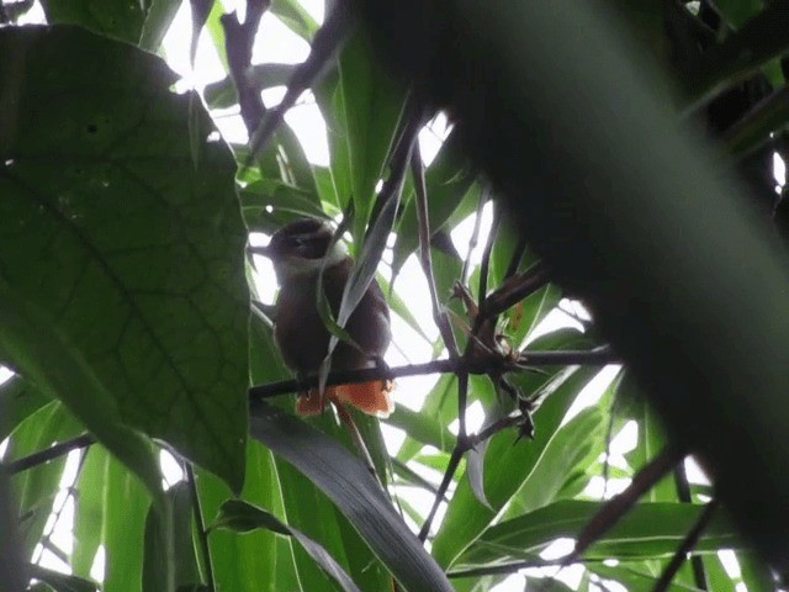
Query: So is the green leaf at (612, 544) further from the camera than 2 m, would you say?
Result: no
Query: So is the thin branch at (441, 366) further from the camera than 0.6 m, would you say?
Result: yes
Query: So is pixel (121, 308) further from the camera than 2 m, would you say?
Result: no
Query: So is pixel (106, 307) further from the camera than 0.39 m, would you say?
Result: yes
